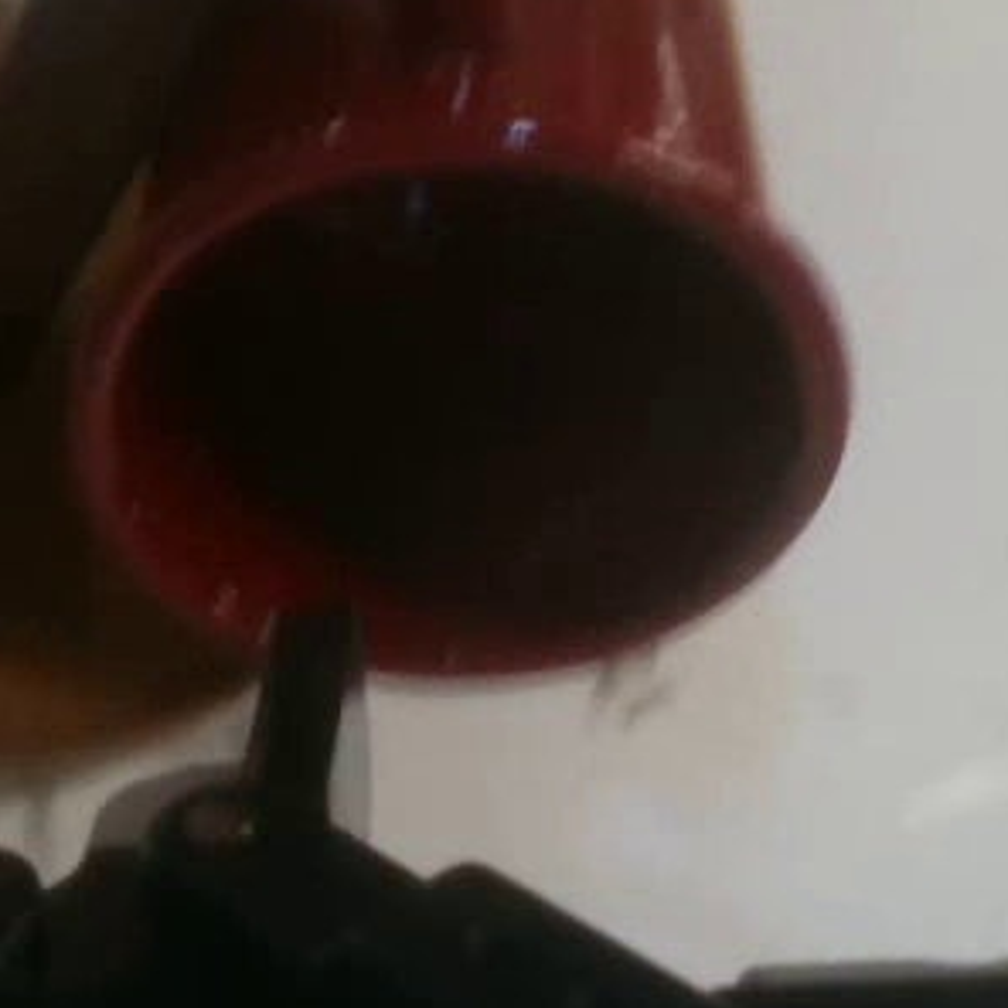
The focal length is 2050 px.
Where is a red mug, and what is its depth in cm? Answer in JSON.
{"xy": [458, 349], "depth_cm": 32.5}
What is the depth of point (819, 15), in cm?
51.6
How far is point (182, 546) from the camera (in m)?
0.271
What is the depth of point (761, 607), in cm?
38.3
